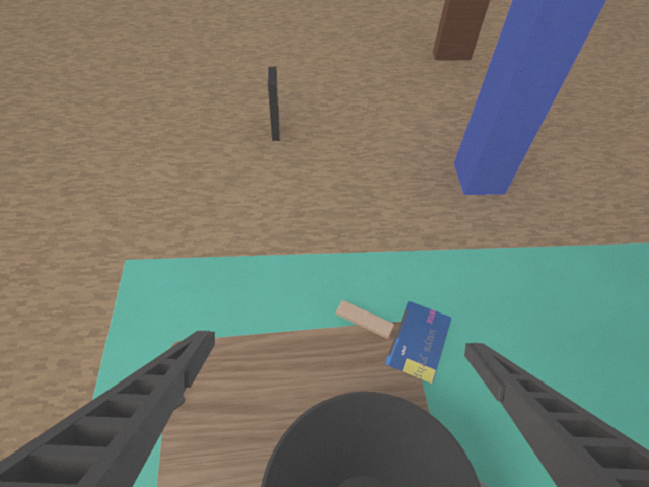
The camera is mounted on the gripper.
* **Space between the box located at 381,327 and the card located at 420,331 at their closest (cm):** 0.5
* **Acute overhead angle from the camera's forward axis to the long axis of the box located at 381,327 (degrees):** 66
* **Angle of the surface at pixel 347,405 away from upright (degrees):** 33
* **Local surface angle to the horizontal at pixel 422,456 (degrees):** 53
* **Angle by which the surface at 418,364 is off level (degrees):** 0
